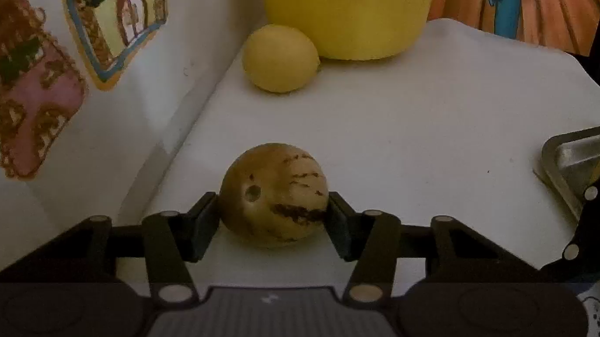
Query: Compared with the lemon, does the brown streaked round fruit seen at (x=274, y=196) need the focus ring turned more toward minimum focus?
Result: yes
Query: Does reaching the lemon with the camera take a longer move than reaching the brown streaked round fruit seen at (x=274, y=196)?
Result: yes
